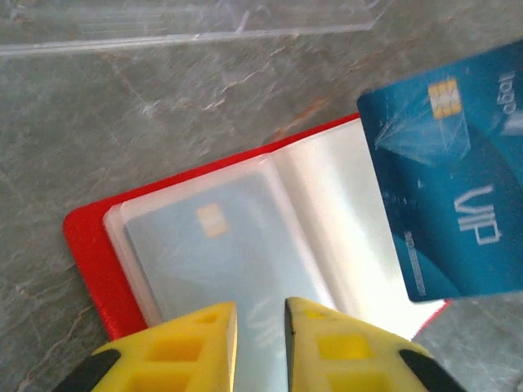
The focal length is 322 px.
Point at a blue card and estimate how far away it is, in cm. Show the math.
Position in the image: (449, 188)
Endpoints: (439, 68), (464, 296)
Size in the image = sqrt((464 - 439)**2 + (296 - 68)**2) = 229 px
Actual size ~ 8.2 cm
Distance = focal length * actual size / size in the image = 322 * 8.2 / 229 = 11.5 cm
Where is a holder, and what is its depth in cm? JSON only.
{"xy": [327, 213], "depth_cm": 13.4}
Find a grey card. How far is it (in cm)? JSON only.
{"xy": [208, 245], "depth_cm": 11.0}
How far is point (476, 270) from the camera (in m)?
0.11
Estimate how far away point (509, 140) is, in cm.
10.2
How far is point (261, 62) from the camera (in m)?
0.15
